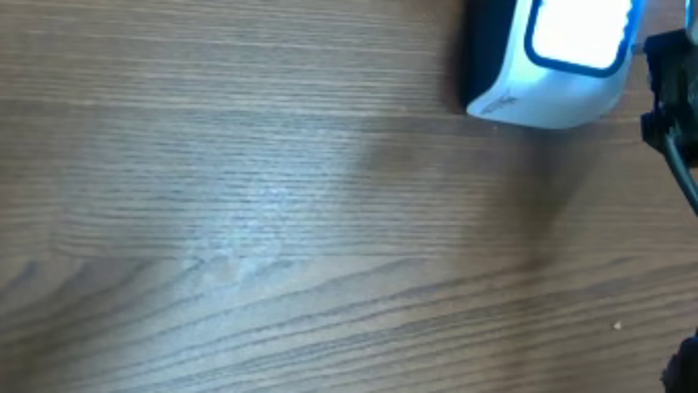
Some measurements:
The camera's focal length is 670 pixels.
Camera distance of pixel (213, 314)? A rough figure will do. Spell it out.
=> Forty centimetres
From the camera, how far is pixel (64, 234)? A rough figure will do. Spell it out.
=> Thirty-seven centimetres
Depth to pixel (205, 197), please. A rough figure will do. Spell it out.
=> Forty centimetres
